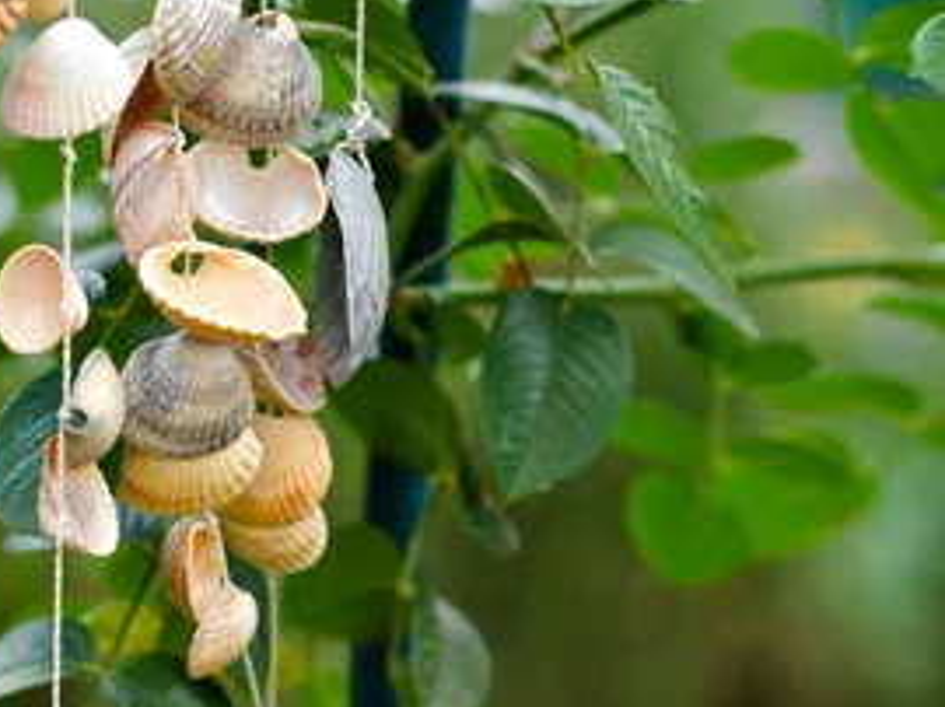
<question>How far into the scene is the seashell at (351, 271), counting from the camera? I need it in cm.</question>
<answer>65.0cm.</answer>
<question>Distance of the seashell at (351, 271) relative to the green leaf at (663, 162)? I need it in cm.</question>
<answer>5.8cm.</answer>
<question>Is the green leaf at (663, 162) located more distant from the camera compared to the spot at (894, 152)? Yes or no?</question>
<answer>No.</answer>
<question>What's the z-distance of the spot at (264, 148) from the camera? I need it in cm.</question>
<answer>65.8cm.</answer>
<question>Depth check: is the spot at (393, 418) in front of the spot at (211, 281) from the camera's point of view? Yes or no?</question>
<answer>No.</answer>
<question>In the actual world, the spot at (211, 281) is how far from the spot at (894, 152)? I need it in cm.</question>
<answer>24.8cm.</answer>
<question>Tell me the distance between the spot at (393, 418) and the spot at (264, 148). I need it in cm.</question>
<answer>12.7cm.</answer>
